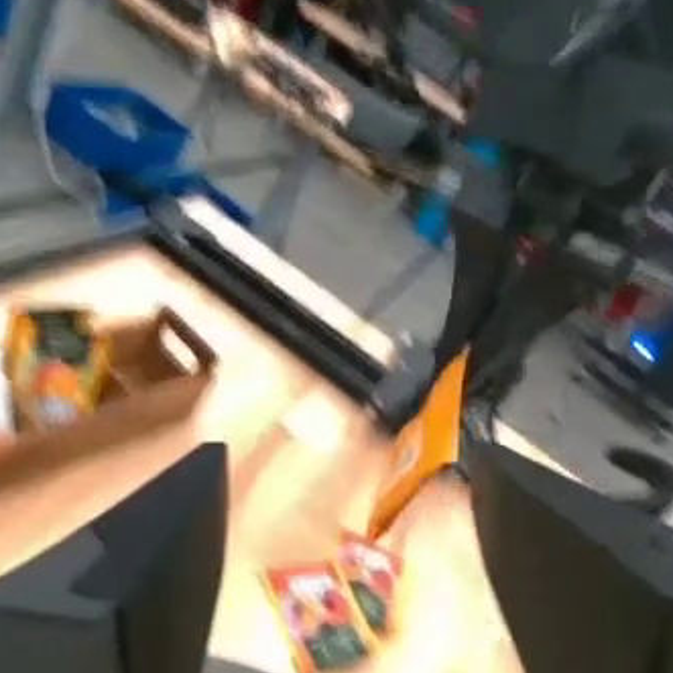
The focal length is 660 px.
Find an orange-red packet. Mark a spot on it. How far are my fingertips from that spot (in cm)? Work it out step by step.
Where the fingertips would meet: pixel (355, 477), depth ≈ 11.0 cm
Orange-red packet: pixel (318, 617), depth ≈ 44.8 cm
Ahead = object depth - fingertip depth = 44.8 - 11.0 = 33.8 cm
Right of the fingertips ≈ 0.6 cm
Down from the fingertips ≈ 15.5 cm
Total distance = √(ahead² + right² + down²) = √(33.8² + 0.6² + 15.5²) = 37.2 cm
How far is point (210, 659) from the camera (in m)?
0.388
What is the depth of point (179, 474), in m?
0.092
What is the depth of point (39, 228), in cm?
229.2
